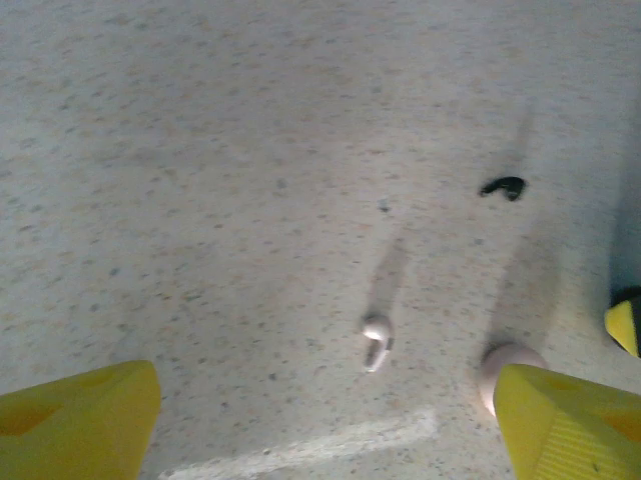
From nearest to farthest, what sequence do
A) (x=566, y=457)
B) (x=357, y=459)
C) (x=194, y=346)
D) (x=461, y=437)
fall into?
(x=566, y=457) → (x=194, y=346) → (x=357, y=459) → (x=461, y=437)

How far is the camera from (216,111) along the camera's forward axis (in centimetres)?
20.7

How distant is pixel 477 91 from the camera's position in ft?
0.861

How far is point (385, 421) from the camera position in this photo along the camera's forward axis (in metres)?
0.230

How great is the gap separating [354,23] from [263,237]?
0.142m

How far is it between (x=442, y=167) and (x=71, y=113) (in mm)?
209

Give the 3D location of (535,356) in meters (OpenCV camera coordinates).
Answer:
(0.138, 0.075, 0.247)

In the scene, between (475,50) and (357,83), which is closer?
(357,83)

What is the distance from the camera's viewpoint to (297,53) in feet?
0.731

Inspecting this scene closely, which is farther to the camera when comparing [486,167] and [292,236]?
[486,167]

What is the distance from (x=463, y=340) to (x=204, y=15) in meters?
0.245

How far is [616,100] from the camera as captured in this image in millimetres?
306

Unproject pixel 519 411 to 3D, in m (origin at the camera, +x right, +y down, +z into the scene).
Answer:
(0.046, 0.040, 0.089)

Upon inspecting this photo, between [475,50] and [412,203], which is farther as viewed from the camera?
[475,50]

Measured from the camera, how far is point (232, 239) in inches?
8.14

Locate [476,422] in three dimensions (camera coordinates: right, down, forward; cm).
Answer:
(10.1, 11.9, 25.0)

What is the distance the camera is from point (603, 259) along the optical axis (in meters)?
0.294

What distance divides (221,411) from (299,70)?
19.2 cm

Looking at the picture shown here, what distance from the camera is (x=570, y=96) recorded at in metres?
0.290

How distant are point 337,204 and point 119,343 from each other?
0.134 metres

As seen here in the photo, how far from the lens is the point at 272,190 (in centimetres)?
21.5

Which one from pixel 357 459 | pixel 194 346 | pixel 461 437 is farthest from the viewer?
pixel 461 437

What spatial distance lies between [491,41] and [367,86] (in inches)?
4.17
